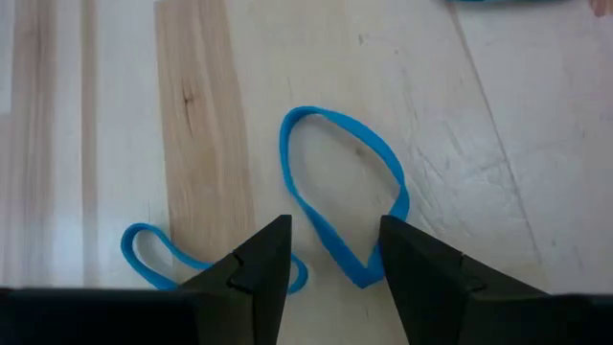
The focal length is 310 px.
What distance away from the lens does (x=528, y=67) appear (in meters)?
0.114

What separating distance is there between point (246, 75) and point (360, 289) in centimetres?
10.0

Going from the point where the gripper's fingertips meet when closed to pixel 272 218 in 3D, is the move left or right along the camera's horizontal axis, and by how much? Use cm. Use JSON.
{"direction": "left", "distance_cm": 2.4}

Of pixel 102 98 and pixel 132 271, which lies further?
pixel 102 98

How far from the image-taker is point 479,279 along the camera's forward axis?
0.062 metres

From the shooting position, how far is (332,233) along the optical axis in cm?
11.7

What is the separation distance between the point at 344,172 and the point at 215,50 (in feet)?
0.273

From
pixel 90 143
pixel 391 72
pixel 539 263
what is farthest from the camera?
pixel 90 143

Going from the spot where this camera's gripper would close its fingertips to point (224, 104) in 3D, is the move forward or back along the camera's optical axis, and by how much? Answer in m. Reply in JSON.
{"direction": "forward", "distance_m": 0.028}

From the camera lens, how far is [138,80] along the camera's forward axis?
5.88 inches

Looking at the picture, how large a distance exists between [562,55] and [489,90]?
0.092 feet

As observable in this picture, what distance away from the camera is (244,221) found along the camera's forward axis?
4.94 inches

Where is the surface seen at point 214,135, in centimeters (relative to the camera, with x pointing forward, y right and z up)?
(13.5, -4.0, 1.7)

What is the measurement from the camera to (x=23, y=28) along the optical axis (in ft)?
0.565

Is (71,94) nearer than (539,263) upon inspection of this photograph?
No

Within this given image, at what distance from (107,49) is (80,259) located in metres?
0.103

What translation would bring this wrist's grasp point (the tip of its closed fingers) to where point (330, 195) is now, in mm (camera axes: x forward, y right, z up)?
(11, -1, 11)

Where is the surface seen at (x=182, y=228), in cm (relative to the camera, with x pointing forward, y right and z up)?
(13.0, -5.2, -2.2)

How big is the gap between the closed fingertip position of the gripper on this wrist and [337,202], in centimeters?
1.3

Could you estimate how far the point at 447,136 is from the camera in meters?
0.116

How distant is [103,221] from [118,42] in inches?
3.54

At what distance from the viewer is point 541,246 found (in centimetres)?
10.3

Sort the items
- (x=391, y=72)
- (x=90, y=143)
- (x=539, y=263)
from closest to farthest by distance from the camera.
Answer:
(x=539, y=263), (x=391, y=72), (x=90, y=143)

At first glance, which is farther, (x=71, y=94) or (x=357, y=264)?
(x=71, y=94)

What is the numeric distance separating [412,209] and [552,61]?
2.93 inches

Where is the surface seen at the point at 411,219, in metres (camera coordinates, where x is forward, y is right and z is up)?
(0.113, 0.038, -0.016)

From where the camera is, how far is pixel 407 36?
0.126 metres
